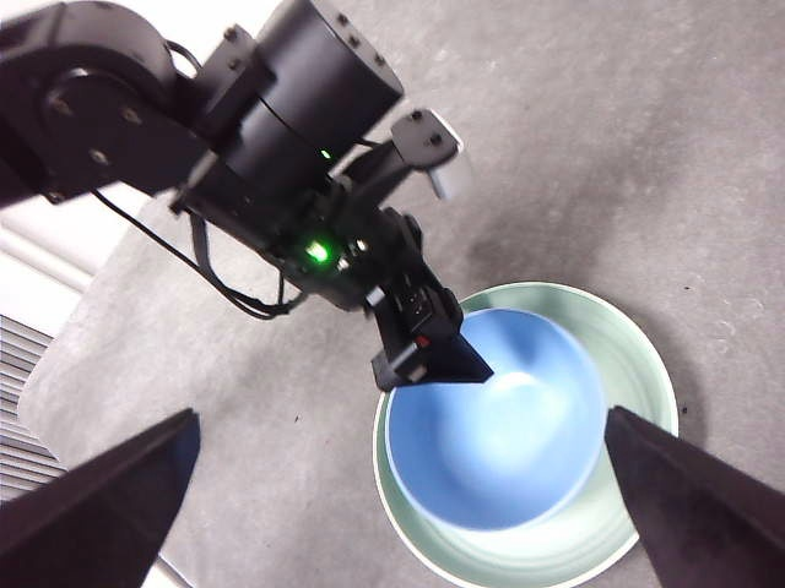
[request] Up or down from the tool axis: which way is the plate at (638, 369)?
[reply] Down.
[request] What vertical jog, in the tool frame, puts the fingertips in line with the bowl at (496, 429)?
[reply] 15.2 centimeters down.
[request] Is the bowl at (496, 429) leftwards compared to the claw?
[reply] Nope.
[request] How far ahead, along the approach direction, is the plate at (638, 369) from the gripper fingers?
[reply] 19.9 centimeters.
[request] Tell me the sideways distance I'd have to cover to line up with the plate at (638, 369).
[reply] 14.6 centimeters right.
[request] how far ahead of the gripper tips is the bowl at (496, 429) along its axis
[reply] 21.4 centimeters.
